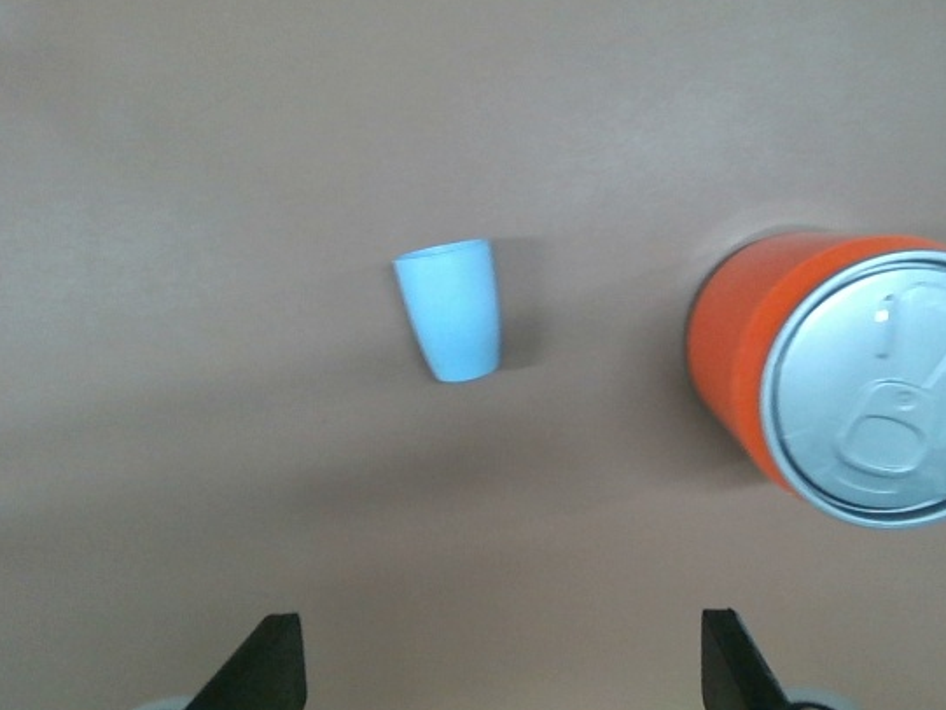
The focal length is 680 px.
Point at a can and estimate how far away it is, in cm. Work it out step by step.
Location: (876, 368)
Edges: (803, 496), (931, 239)
Size in the image = √((931 - 803)² + (496 - 239)²) = 287 px
True size ≈ 16.8 cm
Distance = focal length × true size / size in the image = 680 × 16.8 / 287 = 39.8 cm
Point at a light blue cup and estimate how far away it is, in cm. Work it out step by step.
Location: (448, 280)
Edges: (440, 244), (467, 380)
Size in the image = √((467 - 440)² + (380 - 244)²) = 139 px
True size ≈ 11.3 cm
Distance = focal length × true size / size in the image = 680 × 11.3 / 139 = 55.3 cm
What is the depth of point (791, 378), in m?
0.401
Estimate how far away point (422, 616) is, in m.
0.656
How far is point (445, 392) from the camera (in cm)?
60.6
